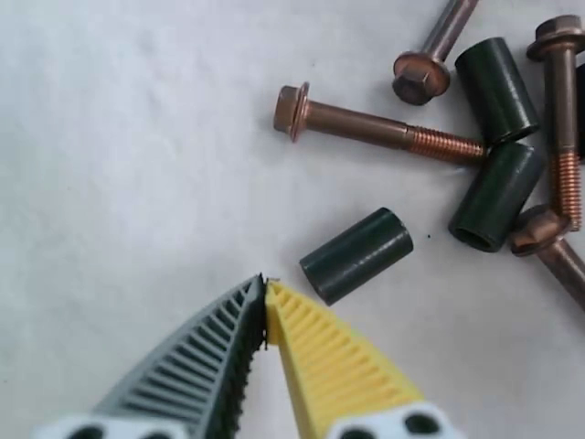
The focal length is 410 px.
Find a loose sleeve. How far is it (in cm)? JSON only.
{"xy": [356, 254], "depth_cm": 13.5}
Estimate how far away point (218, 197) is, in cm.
15.3
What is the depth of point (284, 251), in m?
0.144
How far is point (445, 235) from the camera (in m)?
0.147
